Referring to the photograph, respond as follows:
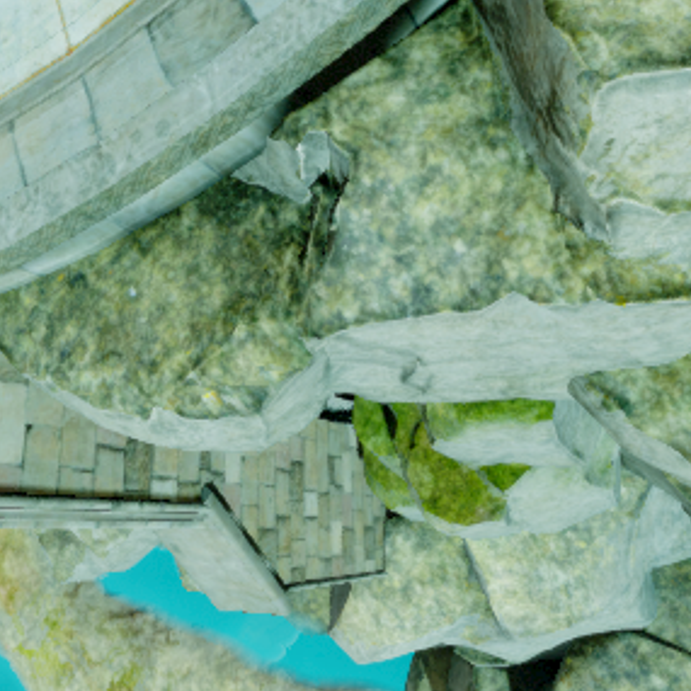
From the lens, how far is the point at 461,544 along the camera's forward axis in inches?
471

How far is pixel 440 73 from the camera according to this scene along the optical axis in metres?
3.54

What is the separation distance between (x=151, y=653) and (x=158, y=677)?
0.54 meters

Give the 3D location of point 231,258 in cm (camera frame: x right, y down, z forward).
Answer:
(-62, -47, 403)

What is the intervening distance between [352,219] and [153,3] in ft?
4.57

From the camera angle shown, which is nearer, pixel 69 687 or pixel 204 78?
pixel 204 78

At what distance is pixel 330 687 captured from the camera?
58.7 ft

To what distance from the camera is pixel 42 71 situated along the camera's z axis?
3.61m

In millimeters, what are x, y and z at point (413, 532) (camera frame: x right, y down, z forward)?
(884, 2676, 12230)

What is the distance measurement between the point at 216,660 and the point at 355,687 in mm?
3271

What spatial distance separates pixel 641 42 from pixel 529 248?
0.95 metres

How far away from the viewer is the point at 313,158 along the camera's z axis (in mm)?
3711

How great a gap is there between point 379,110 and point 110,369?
6.38 ft

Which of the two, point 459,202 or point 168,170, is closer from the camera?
point 168,170

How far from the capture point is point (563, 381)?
14.9ft

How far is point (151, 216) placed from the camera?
4.01 meters

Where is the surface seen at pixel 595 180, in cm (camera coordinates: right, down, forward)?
(92, -64, 307)

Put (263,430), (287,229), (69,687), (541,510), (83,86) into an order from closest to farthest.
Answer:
(83,86)
(287,229)
(263,430)
(541,510)
(69,687)

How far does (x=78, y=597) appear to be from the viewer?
2012 centimetres

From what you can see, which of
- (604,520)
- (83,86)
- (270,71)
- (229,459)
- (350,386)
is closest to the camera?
(270,71)

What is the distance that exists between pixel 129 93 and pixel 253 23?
0.67m

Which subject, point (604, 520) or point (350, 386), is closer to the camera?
point (350, 386)

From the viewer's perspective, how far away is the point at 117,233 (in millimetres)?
4047
